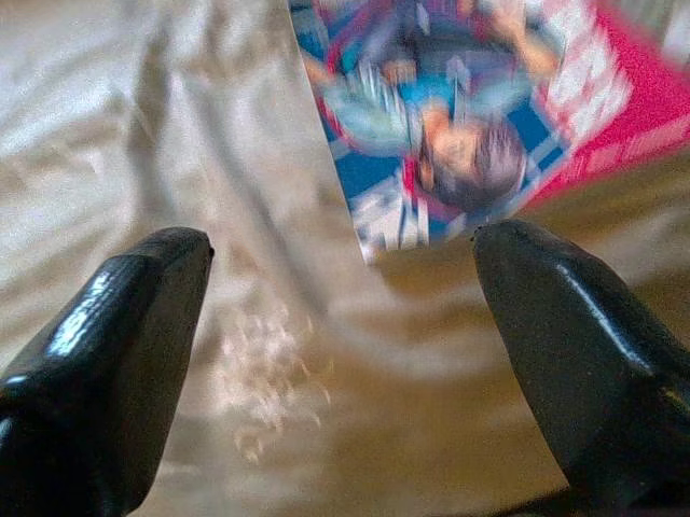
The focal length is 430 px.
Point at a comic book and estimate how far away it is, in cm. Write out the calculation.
Position in the image: (466, 110)
Edge pixels: (326, 133), (644, 36)
Apparent size = sqrt((644 - 326)^2 + (133 - 36)^2) = 332 px
True size: about 13.8 cm
Depth = focal length * true size / apparent size = 430 * 13.8 / 332 = 17.9 cm
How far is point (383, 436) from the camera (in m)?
0.155
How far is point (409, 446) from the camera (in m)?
0.155
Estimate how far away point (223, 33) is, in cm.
29.4
